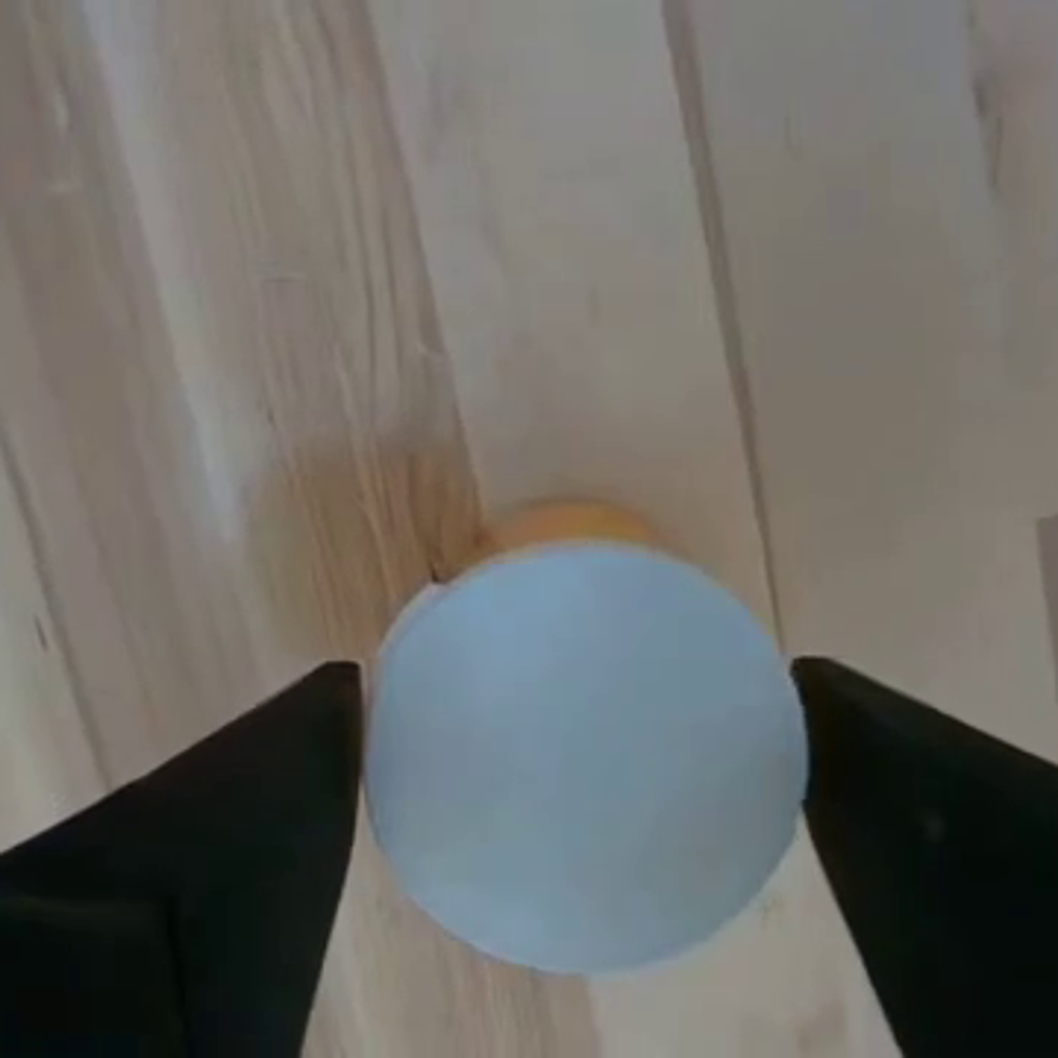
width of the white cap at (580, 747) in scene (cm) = 4.9
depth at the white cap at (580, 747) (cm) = 10.1
